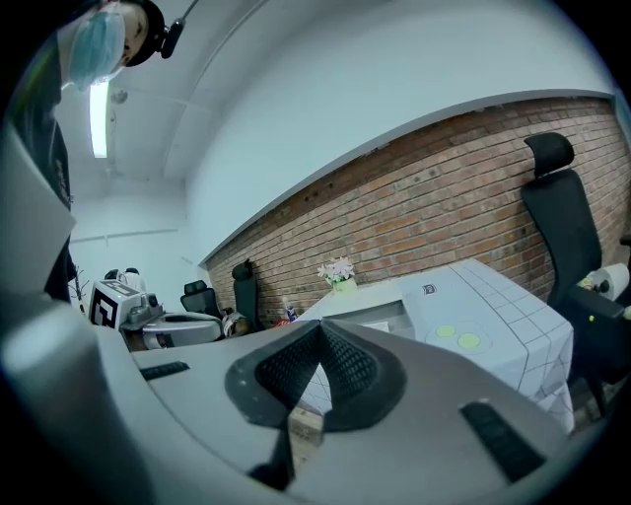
Say the depth of the point at x=288, y=285. Report lengths in metres. Use a full sentence.
Measured from the camera, the point at x=288, y=285 is 1.183 m away.
At what distance from the camera does the point at x=203, y=189 appear, in metres? Use a full sentence.
From where the picture was taken, the point at x=203, y=189 is about 1.690 m away.
Which is the more distant of the point at x=409, y=288 and the point at x=225, y=192? Use a full sentence.
Of the point at x=409, y=288 and the point at x=225, y=192, the one sitting further away is the point at x=225, y=192.
Measure the straight-line distance from the point at x=203, y=189 to the point at x=210, y=128. Report lengths in metres. Use a full sentence.
Taking depth into account, the point at x=203, y=189 and the point at x=210, y=128 are 0.937 m apart.
Which of the point at x=210, y=128 and the point at x=338, y=357 is at the greater distance from the camera? Use a full sentence.
Ranking the point at x=210, y=128 and the point at x=338, y=357 by depth, the farther comes out as the point at x=210, y=128.
does the point at x=445, y=190 exceed 0.39 m in distance from the camera
Yes
